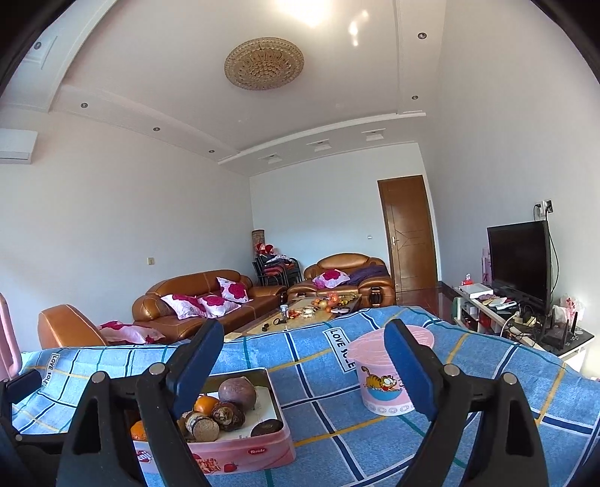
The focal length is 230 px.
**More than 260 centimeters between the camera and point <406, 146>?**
Yes.

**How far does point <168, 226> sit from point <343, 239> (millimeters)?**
2966 millimeters.

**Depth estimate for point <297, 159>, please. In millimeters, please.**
4258 millimeters.

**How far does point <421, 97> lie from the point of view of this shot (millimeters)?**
2309 millimeters.

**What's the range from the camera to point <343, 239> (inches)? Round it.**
166 inches.

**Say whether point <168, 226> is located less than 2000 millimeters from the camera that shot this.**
No.

